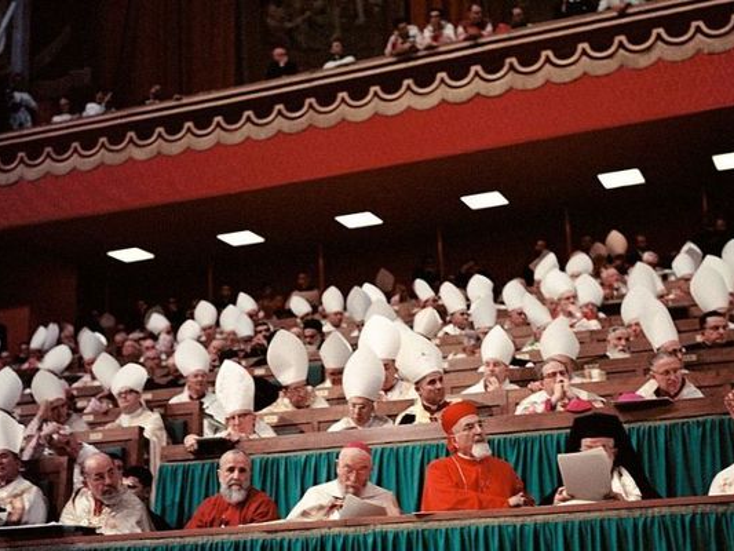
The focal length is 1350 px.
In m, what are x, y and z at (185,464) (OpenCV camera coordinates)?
(-1.09, 1.14, 8.13)

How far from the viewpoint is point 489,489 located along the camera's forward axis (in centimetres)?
665

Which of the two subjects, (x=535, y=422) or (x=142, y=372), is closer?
(x=535, y=422)

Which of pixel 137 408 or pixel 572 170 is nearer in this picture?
pixel 137 408

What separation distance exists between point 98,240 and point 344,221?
2.94 meters

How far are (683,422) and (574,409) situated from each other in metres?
0.59

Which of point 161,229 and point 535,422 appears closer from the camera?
point 535,422

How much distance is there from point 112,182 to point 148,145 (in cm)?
58

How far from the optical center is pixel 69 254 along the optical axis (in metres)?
16.6

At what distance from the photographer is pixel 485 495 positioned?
6.60 metres

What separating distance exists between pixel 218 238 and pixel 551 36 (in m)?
5.28

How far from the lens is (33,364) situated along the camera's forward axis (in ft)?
44.8

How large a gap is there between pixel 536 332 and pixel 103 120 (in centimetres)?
631

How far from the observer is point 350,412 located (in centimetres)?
836

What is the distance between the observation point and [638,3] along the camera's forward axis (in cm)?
1275

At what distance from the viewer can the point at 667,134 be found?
43.3 ft

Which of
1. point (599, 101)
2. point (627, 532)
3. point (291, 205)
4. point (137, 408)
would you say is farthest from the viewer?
point (291, 205)

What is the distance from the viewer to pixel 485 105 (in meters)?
13.3

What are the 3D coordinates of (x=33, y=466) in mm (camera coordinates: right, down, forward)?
(-1984, 1136, 8062)

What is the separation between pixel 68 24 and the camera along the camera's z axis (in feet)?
65.5

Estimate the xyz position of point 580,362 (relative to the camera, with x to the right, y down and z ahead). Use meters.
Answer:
(1.52, 0.62, 9.57)

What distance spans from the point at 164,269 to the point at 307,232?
7.67 ft

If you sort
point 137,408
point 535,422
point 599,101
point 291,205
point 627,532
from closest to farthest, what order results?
point 627,532 < point 535,422 < point 137,408 < point 599,101 < point 291,205
